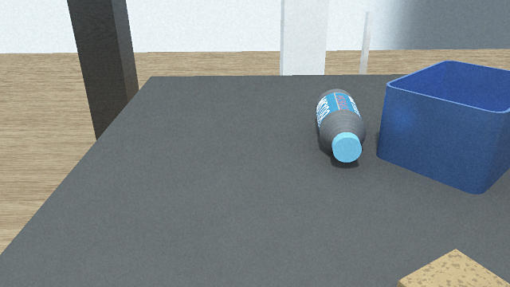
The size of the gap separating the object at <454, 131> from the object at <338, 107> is 0.6 in.
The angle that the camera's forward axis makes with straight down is 64°.
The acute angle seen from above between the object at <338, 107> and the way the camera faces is 5°.
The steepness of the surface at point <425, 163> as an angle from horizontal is 90°.
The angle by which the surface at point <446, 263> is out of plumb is 90°.
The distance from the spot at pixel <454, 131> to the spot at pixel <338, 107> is 5.0 in.
